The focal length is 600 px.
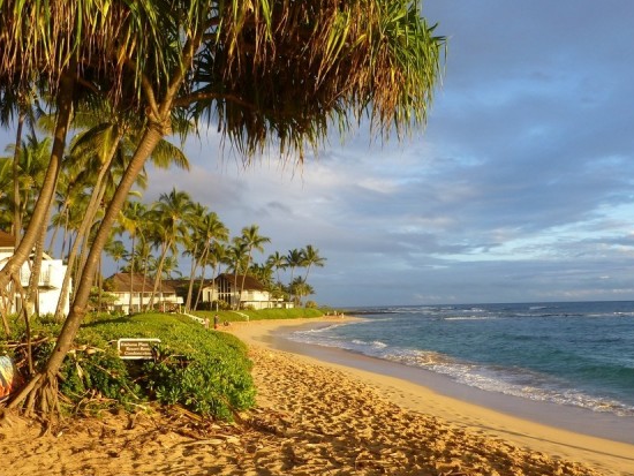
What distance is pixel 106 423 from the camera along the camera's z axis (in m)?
6.40

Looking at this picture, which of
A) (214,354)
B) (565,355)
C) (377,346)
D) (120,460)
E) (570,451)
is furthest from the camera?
(377,346)

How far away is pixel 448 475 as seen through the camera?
556 centimetres

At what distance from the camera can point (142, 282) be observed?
54364mm

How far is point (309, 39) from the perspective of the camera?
6.06m

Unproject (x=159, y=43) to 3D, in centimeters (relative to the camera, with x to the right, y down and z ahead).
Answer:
(-148, -182, 567)

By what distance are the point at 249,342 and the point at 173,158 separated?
1419 centimetres

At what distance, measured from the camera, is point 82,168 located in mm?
24270

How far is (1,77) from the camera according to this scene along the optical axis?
654 cm

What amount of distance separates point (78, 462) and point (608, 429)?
9425 millimetres

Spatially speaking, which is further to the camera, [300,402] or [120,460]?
[300,402]

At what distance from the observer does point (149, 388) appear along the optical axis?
745 cm

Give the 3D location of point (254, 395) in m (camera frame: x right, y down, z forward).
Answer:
(-0.91, 2.30, 8.60)

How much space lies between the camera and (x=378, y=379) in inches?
672

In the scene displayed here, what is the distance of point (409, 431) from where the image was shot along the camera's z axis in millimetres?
7954

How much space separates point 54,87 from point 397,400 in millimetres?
9247

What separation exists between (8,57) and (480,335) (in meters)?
39.1

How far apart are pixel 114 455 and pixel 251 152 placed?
3.65m

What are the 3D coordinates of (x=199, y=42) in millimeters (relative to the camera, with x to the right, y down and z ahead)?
(-1168, -1941, 6037)

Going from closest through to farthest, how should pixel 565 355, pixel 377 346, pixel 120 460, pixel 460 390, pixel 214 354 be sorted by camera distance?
pixel 120 460, pixel 214 354, pixel 460 390, pixel 565 355, pixel 377 346

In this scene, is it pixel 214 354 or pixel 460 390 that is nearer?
pixel 214 354

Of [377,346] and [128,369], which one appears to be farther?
[377,346]

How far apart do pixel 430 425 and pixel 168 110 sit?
5.73 m
